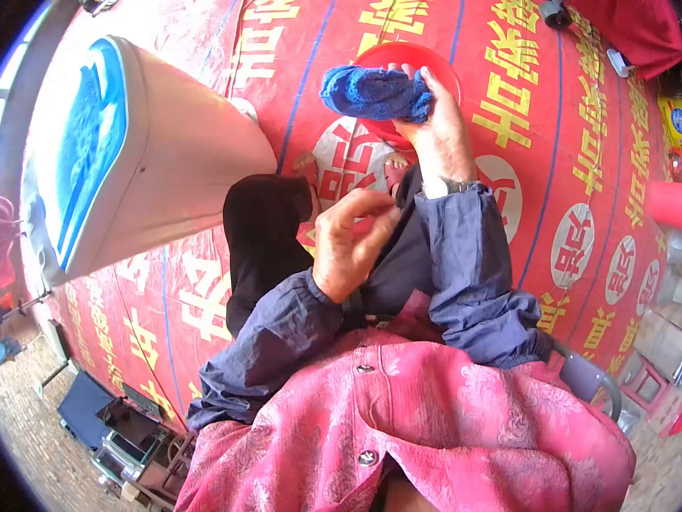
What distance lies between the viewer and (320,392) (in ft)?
0.642

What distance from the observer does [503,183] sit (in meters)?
0.827

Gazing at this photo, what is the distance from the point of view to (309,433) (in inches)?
6.41

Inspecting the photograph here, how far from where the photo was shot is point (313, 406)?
0.183 m

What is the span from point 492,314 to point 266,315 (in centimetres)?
23.9

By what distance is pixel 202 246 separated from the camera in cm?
101.5

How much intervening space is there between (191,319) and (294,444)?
120.9 centimetres

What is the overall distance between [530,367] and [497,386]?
0.076m

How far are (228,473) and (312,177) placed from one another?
0.853 m

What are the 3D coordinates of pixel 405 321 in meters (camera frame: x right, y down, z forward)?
(0.090, 0.093, 0.356)

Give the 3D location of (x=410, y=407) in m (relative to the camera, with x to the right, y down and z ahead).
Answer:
(0.044, 0.099, 0.146)

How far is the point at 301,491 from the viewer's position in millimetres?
123

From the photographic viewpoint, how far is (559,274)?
0.877 meters

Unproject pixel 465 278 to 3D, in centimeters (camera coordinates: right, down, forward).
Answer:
(12.1, 2.2, 23.7)

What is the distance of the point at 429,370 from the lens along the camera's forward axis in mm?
180

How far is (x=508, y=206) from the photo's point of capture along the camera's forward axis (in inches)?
33.08

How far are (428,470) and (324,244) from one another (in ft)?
0.683
